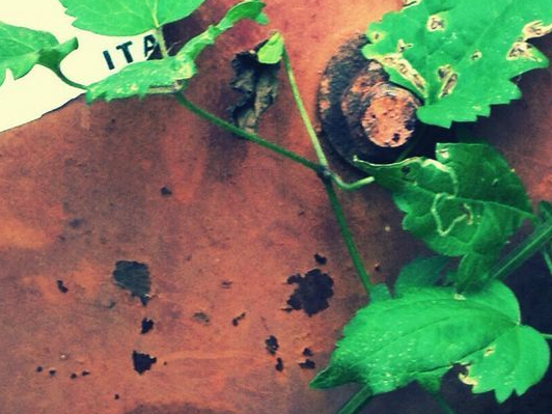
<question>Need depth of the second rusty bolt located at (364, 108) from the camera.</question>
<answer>Looks like 26.5 cm.</answer>
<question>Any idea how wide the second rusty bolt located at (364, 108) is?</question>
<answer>It measures about 2.6 cm.</answer>
